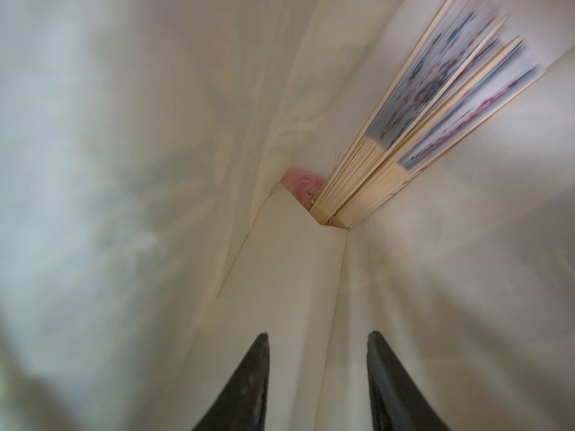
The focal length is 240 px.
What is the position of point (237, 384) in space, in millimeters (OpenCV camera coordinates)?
(-14, 47, 74)

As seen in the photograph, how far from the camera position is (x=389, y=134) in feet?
0.701

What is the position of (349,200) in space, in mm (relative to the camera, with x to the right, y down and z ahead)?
(72, -16, 269)

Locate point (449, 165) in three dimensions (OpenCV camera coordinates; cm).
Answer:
(13.9, -4.0, 19.5)

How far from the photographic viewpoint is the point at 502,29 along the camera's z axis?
0.141 m

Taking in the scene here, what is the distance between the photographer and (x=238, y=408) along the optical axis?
2.75 inches

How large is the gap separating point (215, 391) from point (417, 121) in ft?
0.802

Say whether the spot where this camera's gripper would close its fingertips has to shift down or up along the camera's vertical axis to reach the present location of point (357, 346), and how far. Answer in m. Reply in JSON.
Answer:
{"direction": "down", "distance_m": 0.063}

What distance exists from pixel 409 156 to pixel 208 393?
237 millimetres

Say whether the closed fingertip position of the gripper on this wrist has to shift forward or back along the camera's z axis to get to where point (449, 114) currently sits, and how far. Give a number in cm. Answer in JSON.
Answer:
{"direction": "forward", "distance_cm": 8.8}

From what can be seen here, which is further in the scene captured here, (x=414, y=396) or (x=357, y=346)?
(x=357, y=346)

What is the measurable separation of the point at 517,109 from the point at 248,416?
0.751 feet

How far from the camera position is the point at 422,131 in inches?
7.87

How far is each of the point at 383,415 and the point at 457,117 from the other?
20.6 cm

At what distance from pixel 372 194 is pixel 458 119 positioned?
9.9 cm

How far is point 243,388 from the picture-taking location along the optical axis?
0.242 ft

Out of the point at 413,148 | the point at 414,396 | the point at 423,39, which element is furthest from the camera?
the point at 413,148

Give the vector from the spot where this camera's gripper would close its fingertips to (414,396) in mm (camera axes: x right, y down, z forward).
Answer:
(23, -7, -37)

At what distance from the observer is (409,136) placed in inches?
8.14

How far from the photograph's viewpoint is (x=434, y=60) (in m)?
0.167

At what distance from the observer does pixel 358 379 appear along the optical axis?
20.7cm

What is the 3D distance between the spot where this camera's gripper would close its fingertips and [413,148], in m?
0.190

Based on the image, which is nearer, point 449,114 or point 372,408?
point 372,408

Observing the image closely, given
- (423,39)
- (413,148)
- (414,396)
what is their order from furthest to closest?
(413,148) → (423,39) → (414,396)

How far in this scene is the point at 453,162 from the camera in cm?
19.2

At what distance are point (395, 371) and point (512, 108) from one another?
0.194 metres
